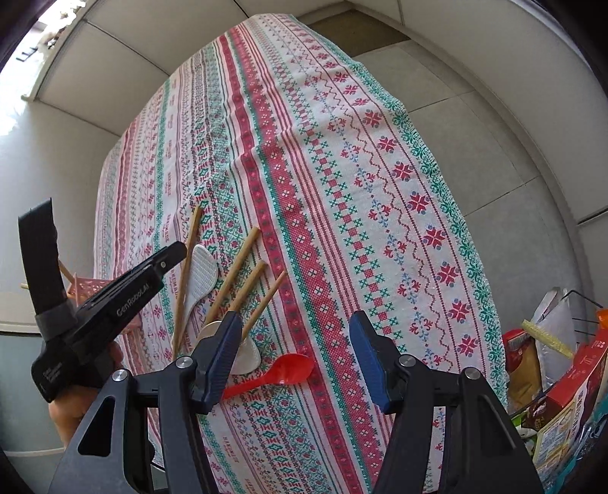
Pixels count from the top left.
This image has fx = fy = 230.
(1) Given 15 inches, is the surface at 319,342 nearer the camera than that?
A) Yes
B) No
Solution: A
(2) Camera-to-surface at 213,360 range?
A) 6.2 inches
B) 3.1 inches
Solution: B
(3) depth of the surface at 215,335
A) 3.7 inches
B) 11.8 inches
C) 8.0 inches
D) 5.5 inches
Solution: A
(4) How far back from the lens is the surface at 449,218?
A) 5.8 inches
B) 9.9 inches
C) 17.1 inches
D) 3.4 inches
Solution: A
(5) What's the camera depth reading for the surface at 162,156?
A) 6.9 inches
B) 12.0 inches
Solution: B
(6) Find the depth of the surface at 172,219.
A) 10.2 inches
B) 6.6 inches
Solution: A
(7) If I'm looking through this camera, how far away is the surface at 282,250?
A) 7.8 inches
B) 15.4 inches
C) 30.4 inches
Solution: A
